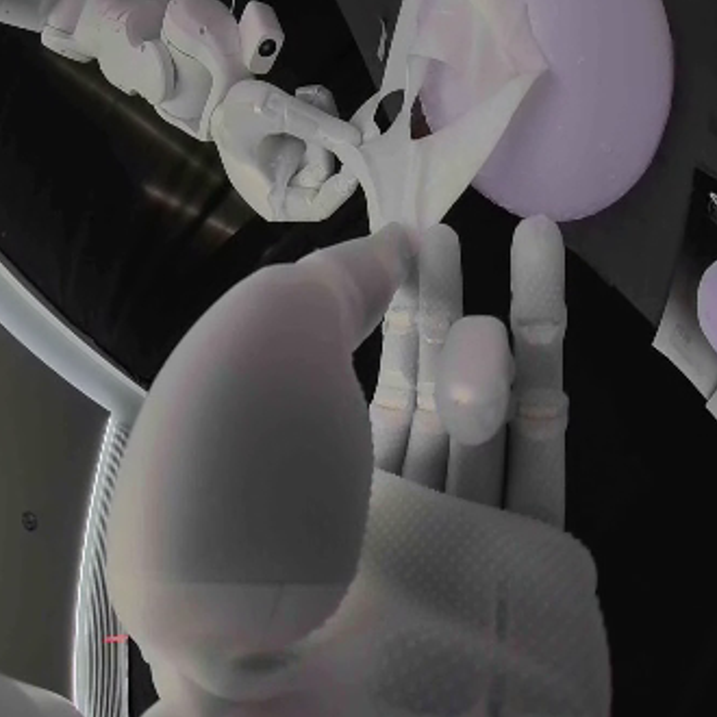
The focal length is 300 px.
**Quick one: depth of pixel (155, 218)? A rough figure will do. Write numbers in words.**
ninety-nine centimetres

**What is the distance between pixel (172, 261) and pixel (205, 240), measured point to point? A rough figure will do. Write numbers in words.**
eighteen centimetres

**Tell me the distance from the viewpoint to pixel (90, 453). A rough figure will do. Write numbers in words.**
one hundred one centimetres

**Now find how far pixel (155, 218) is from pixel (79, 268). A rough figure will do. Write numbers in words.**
forty-eight centimetres

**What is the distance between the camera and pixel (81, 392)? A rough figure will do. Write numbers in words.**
one hundred five centimetres

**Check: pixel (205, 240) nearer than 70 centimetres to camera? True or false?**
false

